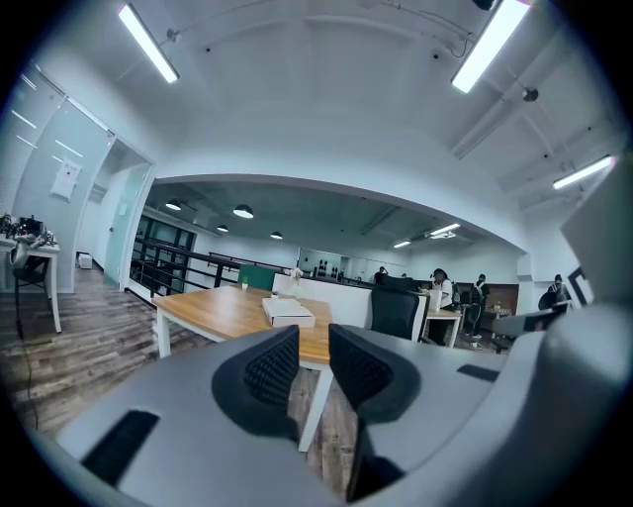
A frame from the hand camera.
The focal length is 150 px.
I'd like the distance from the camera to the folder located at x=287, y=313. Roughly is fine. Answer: 0.7 metres.
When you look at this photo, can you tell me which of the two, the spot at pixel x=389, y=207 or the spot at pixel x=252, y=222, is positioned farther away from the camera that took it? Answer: The spot at pixel x=252, y=222.
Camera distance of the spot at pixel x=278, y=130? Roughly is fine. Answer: 1.8 metres.
